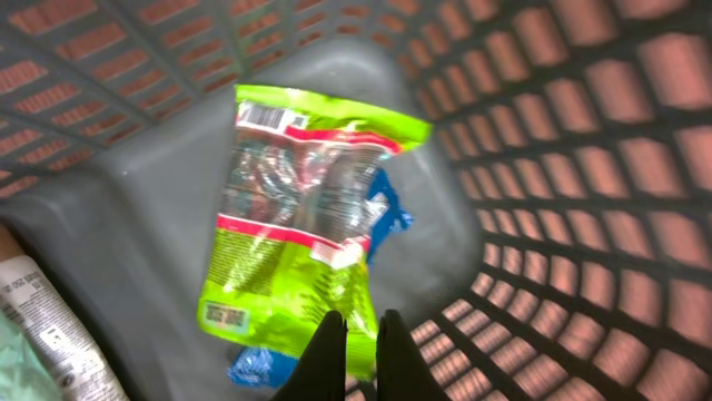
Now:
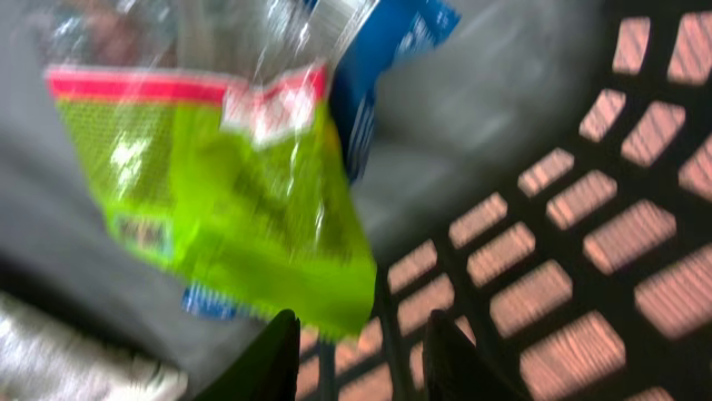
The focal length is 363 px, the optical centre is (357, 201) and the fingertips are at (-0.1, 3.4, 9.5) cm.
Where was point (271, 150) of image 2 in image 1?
[335, 271]
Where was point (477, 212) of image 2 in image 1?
[421, 328]
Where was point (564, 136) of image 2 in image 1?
[464, 292]
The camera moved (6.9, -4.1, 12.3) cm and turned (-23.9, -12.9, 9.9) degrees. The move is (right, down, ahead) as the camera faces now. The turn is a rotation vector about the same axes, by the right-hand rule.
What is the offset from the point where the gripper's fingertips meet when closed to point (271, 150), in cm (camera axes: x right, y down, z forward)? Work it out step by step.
Match in image 1: (335, 271)
Lens distortion: small
With the camera's turn undone = (335, 271) rotated by (23.9, 12.9, -9.9) degrees = (417, 113)
Disparity in x = 417 − 271 = 146 px
Pixels from centre = 417 − 357 = 60 px
Depth = (focal length × move right − pixels from centre × move ahead) / disparity = (363 × 6.9 − 60 × 12.3) / 146 = (2504.7 − 738) / 146 = 1766.7 / 146 = 12.1 cm
Right of the camera = (x − centre x) × depth / focal length = (271 − 357) × 12.1 / 363 = -2.9 cm
Down from the camera = (y − centre y) × depth / focal length = (150 − 201) × 12.1 / 363 = -1.7 cm
From the fingertips = (right, down, depth) − fingertips = (-2.9, -1.7, 12.1) − (-0.1, 3.4, 9.5) = (-2.8, -5.1, 2.6) cm
Between the fingers? no
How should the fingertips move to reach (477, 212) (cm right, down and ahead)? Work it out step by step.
Match in image 1: (421, 328)
Lens distortion: small
With the camera's turn undone = (421, 328) rotated by (23.9, 12.9, -9.9) degrees = (514, 155)
Disparity in y = 155 − 212 = -57 px
Pixels from centre = 155 − 201 = -46 px
Depth = (focal length × move down − pixels from centre × move ahead) / disparity = (363 × (-4.1) − (-46) × 12.3) / (-57) = (-1488.3 − (-565.8)) / (-57) = -922.5 / (-57) = 16.2 cm
Right of the camera = (x − centre x) × depth / focal length = (477 − 357) × 16.2 / 363 = 5.4 cm
Down from the camera = (y − centre y) × depth / focal length = (212 − 201) × 16.2 / 363 = 0.5 cm
From the fingertips = (right, down, depth) − fingertips = (5.4, 0.5, 16.2) − (-0.1, 3.4, 9.5) = (5.5, -2.9, 6.7) cm
Between the fingers? no
